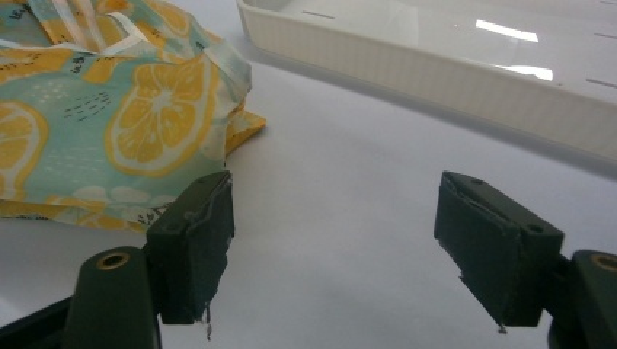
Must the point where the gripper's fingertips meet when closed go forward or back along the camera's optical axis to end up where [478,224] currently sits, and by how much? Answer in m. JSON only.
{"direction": "back", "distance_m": 0.032}

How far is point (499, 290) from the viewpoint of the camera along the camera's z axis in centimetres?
7.4

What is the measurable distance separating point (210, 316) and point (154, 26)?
7.20 inches

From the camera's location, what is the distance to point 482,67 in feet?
0.587

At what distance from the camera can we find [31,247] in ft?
0.567

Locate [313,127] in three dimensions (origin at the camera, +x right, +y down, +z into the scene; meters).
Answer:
(0.004, -0.032, 0.214)

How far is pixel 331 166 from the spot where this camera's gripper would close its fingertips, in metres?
0.082

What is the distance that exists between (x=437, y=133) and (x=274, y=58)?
0.143m

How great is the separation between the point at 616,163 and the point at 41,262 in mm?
321

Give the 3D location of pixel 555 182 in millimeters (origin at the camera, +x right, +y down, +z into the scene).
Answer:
(138, 4, 175)

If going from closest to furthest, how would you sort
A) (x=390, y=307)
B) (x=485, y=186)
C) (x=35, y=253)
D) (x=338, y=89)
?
1. (x=485, y=186)
2. (x=390, y=307)
3. (x=35, y=253)
4. (x=338, y=89)

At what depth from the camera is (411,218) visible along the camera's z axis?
169mm

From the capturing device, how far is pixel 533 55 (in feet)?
0.796

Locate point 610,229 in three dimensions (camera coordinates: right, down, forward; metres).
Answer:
(0.153, 0.027, 0.158)

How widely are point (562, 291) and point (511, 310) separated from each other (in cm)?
1.1

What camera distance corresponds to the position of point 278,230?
17.1cm

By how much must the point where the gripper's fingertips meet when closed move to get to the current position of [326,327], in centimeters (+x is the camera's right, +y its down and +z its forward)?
(0.0, 6.1, 2.9)

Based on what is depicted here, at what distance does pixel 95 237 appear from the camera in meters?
0.174

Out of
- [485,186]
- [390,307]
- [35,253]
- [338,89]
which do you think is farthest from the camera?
[338,89]

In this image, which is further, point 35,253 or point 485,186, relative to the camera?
point 35,253

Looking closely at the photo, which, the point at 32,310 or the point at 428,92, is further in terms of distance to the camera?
the point at 428,92

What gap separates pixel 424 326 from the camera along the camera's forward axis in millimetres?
139

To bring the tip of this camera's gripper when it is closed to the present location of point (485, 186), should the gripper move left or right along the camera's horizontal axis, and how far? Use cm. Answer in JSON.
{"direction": "right", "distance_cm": 4.1}

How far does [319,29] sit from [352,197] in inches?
4.74

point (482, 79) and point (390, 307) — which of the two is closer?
point (390, 307)

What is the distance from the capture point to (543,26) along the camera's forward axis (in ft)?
0.859

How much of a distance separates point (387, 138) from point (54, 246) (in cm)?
20.3
